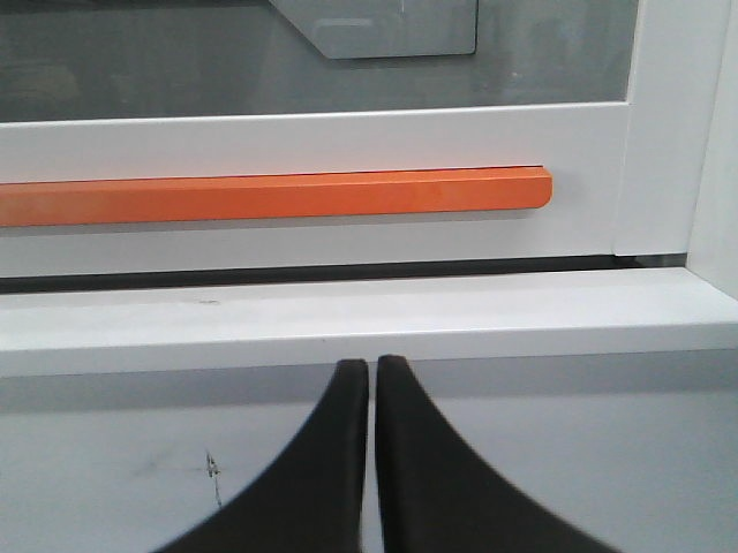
Operator: depth of the white ledge at (x=347, y=317)
(Unit: millimeters)
Robot: 362 millimetres.
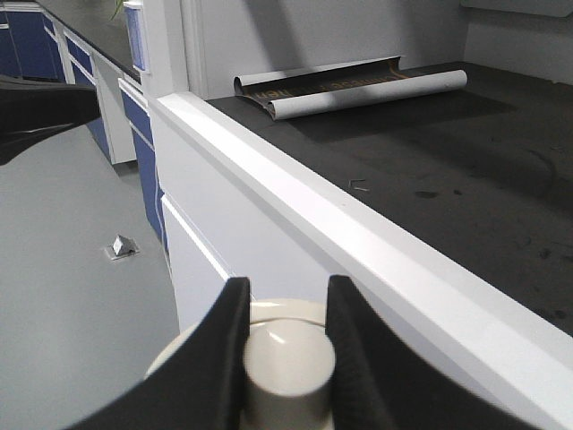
Operator: depth of the small socket box at (x=119, y=246)
(Unit: millimeters)
Robot: 1812 millimetres.
